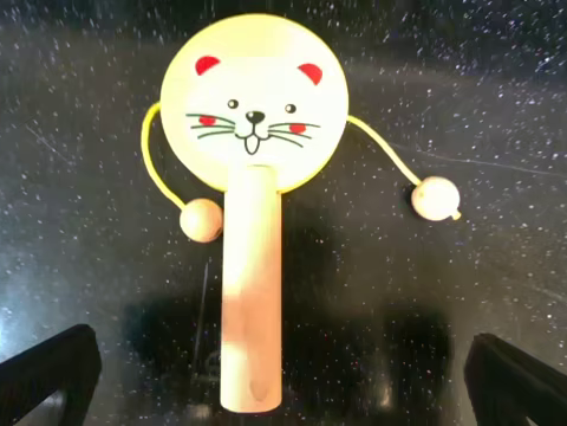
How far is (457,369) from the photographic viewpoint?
109 millimetres

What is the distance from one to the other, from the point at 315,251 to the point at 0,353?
0.094m

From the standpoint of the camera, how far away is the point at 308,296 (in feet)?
0.360

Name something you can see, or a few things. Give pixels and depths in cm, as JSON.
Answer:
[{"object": "straight handle", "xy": [251, 295], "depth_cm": 9.5}, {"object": "wooden rattle drum", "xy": [255, 107], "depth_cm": 10.1}]

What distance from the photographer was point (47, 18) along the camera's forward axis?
11.5 centimetres

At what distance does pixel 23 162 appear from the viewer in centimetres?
11.2

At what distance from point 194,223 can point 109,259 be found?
1.17 inches

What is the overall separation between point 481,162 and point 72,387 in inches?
4.74

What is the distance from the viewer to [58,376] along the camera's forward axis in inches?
3.13

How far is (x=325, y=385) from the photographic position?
0.355 feet

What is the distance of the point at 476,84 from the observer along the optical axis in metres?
0.114

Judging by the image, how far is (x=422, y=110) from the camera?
113mm

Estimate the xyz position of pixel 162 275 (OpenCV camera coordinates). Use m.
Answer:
(-0.034, 0.018, 0.110)

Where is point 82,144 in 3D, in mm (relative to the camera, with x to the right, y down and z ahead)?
(-59, -20, 112)

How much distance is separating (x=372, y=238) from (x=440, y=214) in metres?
0.019
